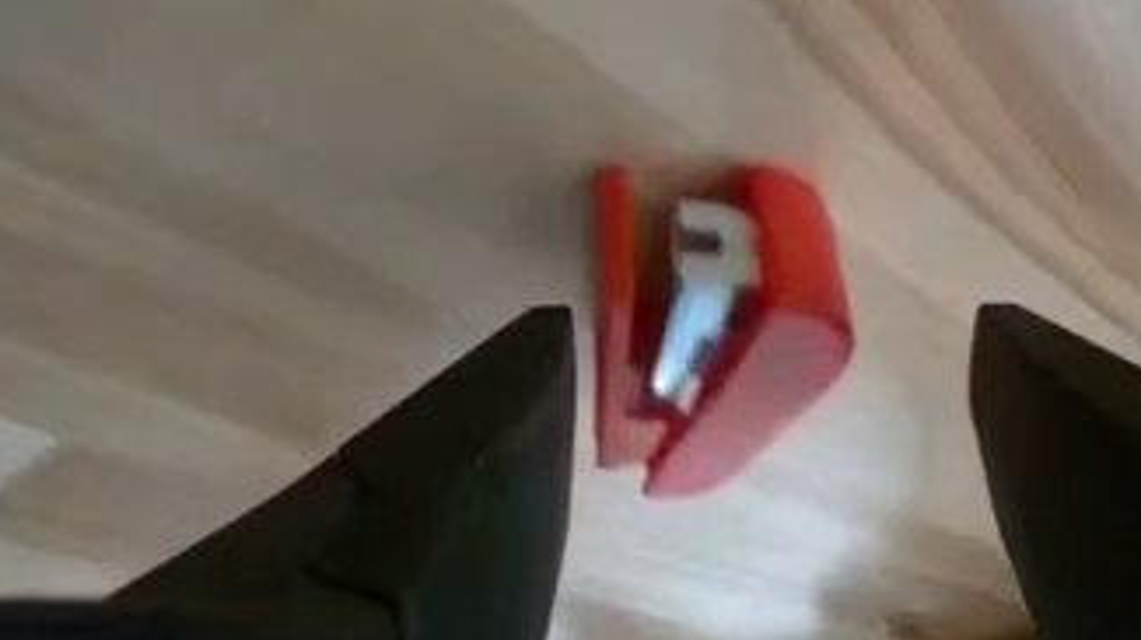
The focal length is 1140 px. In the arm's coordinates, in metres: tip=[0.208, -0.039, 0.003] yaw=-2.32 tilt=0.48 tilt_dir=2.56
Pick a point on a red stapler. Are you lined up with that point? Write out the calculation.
Red stapler: pixel (726, 333)
Spot straight below the gripper: (793, 349)
Error right in the image ≈ -0.006 m
Error up in the image ≈ 0.001 m
Image right, in the arm's axes = (cos(yaw), sin(yaw)) = (cos(-2.32), sin(-2.32)) = (-0.681, -0.732)
Image up, in the arm's axes = (-sin(yaw), cos(yaw)) = (0.732, -0.681)
Move = error right × image right + error up × image up = -0.006 × (-0.681, -0.732) + 0.001 × (0.732, -0.681) = (0.005, 0.004) m
New position = tip + move = (0.208, -0.039) + (0.005, 0.004) = (0.213, -0.035) m
Length of the move = √(0.005² + 0.004²) = 0.006 m
Lined up (within 0.02 m)? 0.006 < 0.02, so yes
